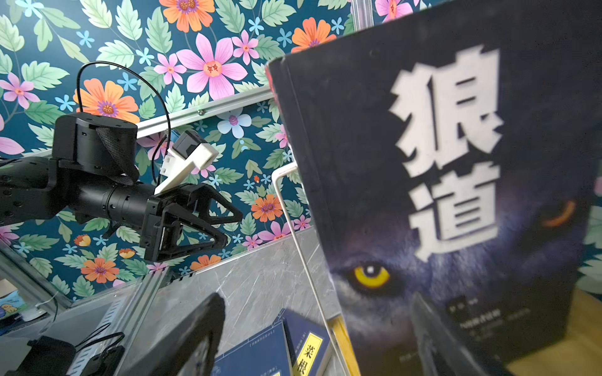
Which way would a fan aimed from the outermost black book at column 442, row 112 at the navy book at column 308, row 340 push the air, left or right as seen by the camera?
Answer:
left
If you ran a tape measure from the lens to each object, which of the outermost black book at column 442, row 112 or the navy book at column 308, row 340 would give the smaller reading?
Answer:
the outermost black book
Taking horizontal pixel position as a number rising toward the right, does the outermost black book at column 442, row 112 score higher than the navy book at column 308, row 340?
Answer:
yes
